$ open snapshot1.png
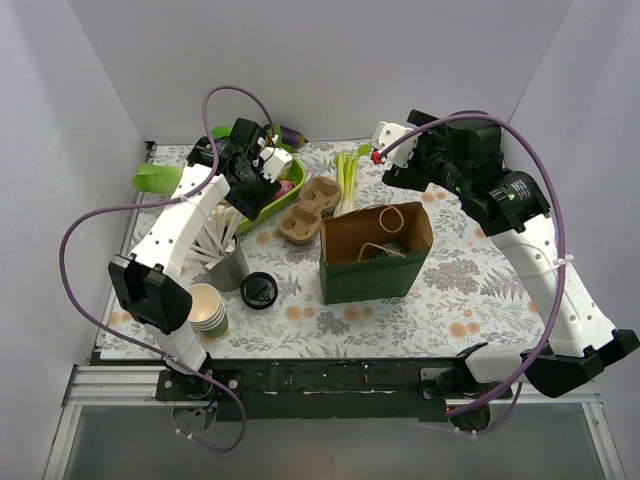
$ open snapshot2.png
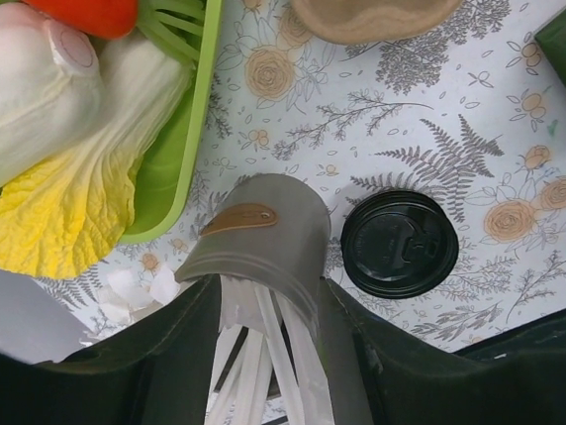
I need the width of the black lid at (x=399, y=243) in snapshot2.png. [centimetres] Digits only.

9.2

